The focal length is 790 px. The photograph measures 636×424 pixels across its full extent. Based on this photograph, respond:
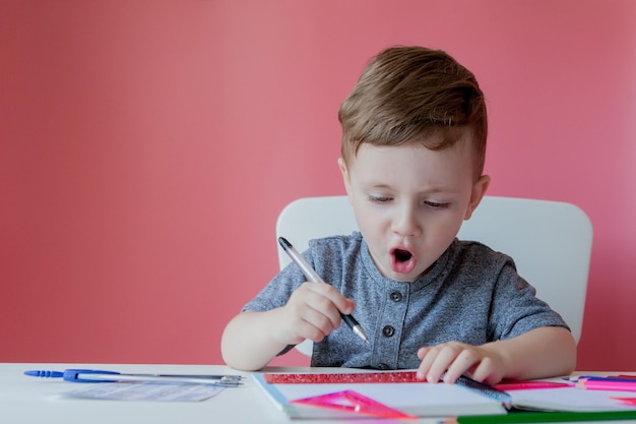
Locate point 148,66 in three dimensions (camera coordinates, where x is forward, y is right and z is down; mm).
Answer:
(1682, -360, -309)

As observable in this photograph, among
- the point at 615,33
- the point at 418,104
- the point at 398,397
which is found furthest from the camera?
the point at 615,33

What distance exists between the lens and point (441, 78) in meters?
1.03

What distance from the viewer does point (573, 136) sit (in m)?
1.61

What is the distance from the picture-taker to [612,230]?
1602 millimetres

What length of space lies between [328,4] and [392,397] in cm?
118

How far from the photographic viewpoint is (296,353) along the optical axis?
171 centimetres

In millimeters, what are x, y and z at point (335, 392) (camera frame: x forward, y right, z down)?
(662, 15, 151)

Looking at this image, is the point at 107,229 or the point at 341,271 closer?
the point at 341,271

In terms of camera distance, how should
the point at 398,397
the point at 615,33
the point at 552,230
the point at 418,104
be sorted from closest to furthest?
the point at 398,397, the point at 418,104, the point at 552,230, the point at 615,33

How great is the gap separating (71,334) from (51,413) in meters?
1.13

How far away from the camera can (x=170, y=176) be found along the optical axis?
1.68 metres

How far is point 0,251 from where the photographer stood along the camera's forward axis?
1.65 m

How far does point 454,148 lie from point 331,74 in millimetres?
763

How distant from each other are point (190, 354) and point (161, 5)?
75 centimetres

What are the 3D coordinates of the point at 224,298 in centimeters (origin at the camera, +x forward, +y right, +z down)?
(169, -20, 18)

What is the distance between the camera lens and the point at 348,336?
3.55ft

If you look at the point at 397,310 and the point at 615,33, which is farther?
the point at 615,33

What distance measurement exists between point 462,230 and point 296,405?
2.43 ft

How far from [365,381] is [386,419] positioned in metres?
0.15

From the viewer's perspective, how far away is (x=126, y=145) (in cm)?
168

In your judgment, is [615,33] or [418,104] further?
[615,33]

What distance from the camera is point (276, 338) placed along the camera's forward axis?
911 millimetres
